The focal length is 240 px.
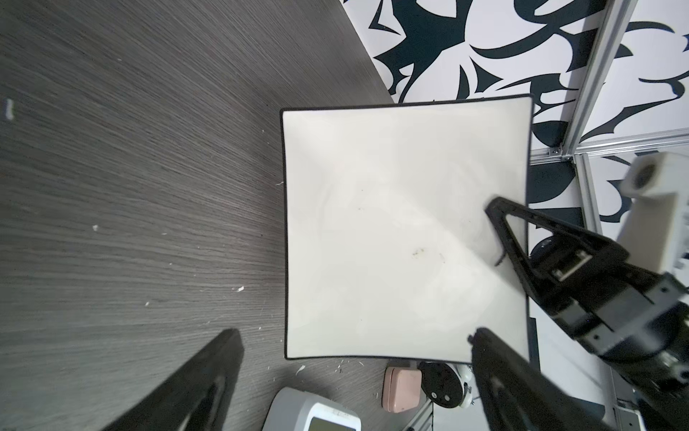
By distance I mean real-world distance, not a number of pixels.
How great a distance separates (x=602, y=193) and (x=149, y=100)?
3.344 feet

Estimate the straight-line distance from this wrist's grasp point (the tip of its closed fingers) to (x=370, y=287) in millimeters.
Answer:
134

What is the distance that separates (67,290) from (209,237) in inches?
3.27

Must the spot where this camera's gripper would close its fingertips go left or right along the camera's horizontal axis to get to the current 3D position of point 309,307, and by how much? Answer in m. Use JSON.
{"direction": "left", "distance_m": 0.041}

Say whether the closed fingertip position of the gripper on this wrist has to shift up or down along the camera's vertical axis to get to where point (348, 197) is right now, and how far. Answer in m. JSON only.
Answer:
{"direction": "up", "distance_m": 0.059}

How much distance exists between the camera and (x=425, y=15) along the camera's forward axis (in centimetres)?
46.2

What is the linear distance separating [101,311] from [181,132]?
127 millimetres

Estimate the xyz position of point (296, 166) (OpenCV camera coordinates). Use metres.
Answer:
(-0.052, -0.035, 0.224)

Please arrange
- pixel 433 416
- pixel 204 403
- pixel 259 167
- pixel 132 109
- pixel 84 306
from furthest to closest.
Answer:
1. pixel 433 416
2. pixel 259 167
3. pixel 132 109
4. pixel 84 306
5. pixel 204 403

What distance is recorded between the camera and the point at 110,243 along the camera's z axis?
15.6cm

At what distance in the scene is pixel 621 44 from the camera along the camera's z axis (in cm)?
46.2

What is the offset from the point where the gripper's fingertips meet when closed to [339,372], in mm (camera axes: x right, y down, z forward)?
(-20, 182, 267)

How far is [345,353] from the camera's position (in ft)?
0.746

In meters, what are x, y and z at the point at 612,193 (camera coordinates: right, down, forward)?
(0.741, -0.034, 0.687)

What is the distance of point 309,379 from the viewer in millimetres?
306

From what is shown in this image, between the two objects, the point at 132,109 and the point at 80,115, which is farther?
the point at 132,109

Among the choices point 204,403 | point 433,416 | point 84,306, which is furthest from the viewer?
point 433,416

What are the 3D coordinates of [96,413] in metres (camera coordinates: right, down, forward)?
(-0.157, 0.118, 0.147)

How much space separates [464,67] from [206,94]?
556mm

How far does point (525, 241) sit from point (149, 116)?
0.312 meters

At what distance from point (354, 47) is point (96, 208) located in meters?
0.441

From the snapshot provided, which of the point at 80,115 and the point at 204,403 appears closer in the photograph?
the point at 204,403

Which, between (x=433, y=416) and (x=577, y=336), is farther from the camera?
(x=433, y=416)

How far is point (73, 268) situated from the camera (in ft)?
0.467

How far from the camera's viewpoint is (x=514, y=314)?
0.210 metres

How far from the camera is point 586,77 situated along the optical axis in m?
0.509

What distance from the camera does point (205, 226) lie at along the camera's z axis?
0.207 meters
